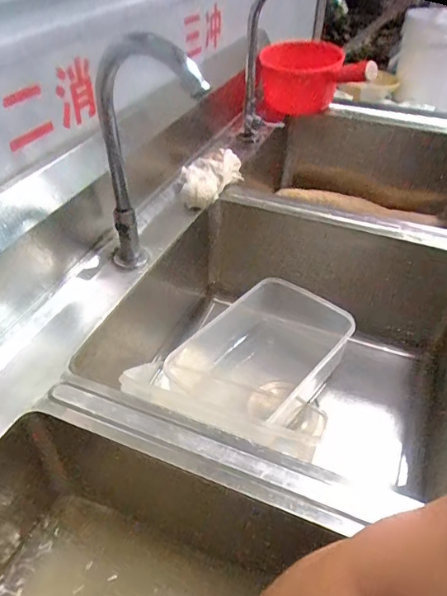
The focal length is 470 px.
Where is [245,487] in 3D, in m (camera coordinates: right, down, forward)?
(0.018, 0.160, 0.398)

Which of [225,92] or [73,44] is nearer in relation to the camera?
[73,44]

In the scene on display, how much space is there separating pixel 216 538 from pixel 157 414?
17.3cm

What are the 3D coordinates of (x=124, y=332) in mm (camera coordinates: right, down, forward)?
(-142, 49, 673)

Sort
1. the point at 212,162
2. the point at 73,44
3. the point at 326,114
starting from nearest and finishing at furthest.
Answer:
the point at 73,44 → the point at 212,162 → the point at 326,114

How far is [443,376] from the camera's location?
74.1 centimetres

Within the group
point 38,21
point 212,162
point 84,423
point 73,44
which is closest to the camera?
point 84,423

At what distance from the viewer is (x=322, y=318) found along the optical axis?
2.598 feet

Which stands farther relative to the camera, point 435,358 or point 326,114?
point 326,114

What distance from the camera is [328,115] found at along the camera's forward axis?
4.298 feet

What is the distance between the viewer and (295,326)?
0.792 metres

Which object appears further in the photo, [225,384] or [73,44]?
[225,384]

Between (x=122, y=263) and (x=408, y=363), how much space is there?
1.578 feet

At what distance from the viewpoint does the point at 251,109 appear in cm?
92.0

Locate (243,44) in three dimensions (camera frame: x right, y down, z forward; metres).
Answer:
(0.035, -0.439, 0.814)

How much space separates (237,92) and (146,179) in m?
0.276

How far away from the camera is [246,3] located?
76.0 cm

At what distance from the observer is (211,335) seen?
756mm

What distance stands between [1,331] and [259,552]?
0.546 meters

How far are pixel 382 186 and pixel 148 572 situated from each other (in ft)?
3.612

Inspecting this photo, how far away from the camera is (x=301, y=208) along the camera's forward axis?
745 millimetres

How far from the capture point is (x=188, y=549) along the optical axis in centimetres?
51.5

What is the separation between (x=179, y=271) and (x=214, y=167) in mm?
185
